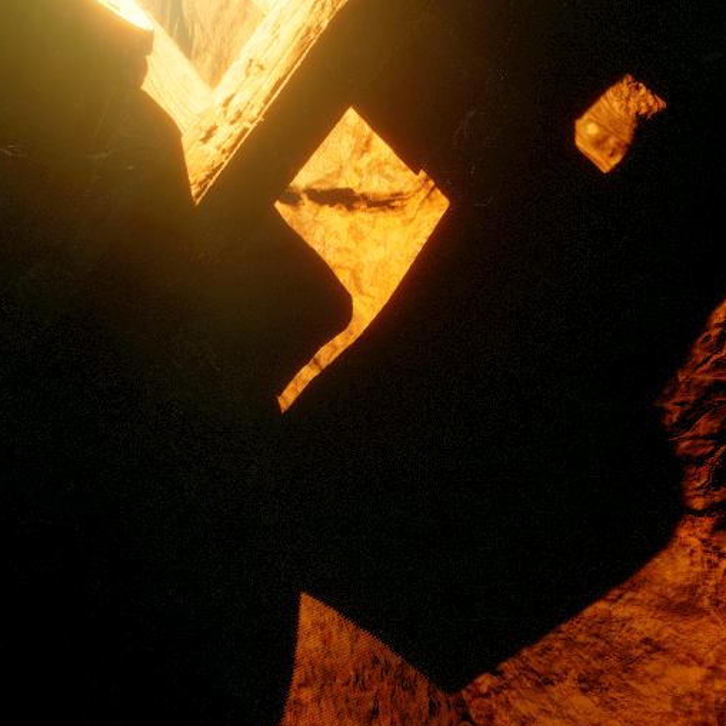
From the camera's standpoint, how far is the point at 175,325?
147 cm

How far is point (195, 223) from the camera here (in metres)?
1.26

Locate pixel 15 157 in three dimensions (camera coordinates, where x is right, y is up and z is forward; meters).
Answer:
(-0.78, 0.46, 1.01)

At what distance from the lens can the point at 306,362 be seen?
7.01ft

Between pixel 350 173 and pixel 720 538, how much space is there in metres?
1.87

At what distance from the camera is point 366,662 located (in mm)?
1679

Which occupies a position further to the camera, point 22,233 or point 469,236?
point 469,236

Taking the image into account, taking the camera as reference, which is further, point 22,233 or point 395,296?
point 395,296

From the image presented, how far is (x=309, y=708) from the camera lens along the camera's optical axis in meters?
1.42

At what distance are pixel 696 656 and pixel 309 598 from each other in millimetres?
1266

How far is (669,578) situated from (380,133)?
1651mm

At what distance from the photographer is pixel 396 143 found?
1274 millimetres

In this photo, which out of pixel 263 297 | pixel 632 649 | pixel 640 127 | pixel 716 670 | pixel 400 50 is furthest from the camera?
pixel 263 297

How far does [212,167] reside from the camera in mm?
1213

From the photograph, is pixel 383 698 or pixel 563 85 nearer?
pixel 563 85

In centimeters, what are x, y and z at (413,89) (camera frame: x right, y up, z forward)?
(13, 73, 125)

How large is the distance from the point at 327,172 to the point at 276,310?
0.69 m

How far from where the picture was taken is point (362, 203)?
1990 mm

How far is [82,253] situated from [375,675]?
198cm

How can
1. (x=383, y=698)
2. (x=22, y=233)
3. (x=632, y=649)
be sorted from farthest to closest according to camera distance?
(x=383, y=698) > (x=632, y=649) > (x=22, y=233)

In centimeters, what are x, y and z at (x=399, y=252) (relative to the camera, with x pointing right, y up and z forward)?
(14, 44, 186)

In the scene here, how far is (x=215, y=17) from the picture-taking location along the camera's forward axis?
6.90 ft

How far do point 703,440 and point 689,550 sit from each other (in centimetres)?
40
